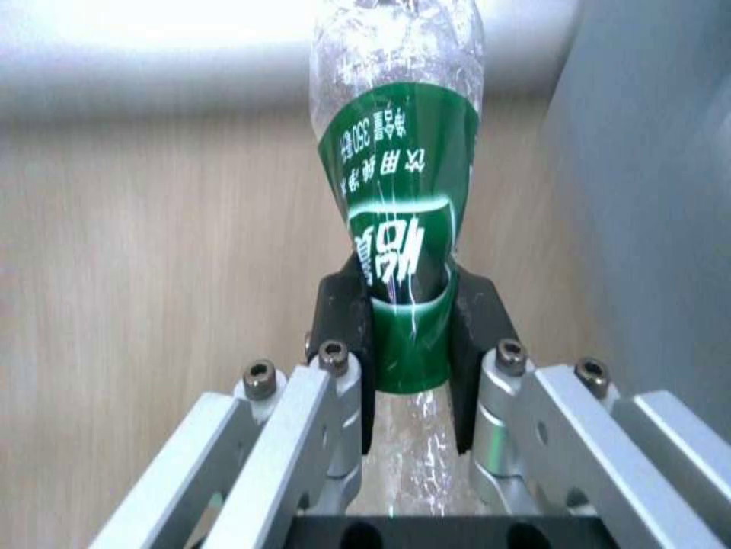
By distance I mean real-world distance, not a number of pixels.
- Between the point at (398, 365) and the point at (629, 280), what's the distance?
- 25.0 cm
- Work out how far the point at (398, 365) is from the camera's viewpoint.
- 10.5 cm
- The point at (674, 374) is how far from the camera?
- 22.5 cm
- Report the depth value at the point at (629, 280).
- 27.2 cm
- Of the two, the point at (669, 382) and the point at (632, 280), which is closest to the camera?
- the point at (669, 382)
